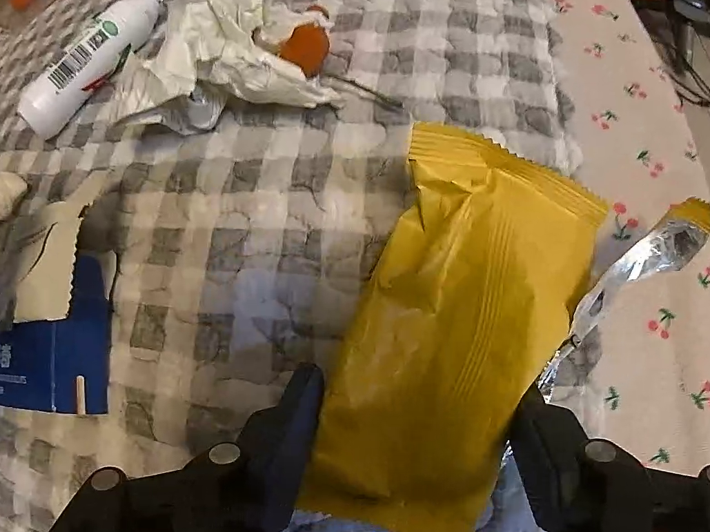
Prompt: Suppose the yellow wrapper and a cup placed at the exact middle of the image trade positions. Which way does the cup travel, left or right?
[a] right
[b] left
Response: [a]

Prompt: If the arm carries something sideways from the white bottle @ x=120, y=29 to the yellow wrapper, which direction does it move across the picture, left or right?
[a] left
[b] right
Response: [b]

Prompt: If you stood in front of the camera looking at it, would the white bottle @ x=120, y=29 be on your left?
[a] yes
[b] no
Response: [b]

